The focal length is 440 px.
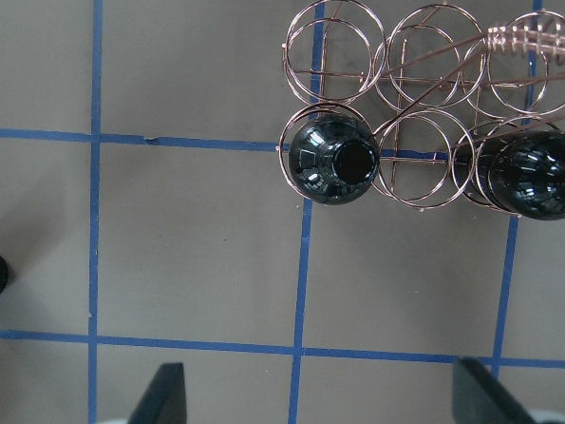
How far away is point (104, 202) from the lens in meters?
0.507

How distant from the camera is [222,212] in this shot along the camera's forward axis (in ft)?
1.663

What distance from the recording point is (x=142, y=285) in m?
0.520

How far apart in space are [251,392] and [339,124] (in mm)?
361

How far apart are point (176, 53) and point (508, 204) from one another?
0.369m

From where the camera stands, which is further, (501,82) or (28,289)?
(28,289)

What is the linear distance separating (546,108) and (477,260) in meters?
0.188

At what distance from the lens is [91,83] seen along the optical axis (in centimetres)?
48.8

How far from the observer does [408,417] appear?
538 millimetres

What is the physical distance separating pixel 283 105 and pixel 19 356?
436 millimetres

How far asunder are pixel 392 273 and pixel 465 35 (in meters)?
0.278

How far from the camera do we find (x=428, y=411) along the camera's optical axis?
537mm

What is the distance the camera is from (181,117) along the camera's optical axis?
0.492 meters

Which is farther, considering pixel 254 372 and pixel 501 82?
pixel 254 372

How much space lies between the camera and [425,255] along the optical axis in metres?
0.511

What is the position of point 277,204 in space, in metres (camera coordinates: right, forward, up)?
(-0.005, 0.505, 0.008)

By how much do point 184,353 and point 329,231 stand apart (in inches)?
8.96

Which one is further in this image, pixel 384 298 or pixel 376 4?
pixel 384 298

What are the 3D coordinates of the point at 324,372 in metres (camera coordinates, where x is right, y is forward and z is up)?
(0.050, 0.532, -0.193)

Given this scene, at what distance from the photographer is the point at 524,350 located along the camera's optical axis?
525 millimetres

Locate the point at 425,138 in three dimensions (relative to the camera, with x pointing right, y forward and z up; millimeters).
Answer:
(162, 492, 83)
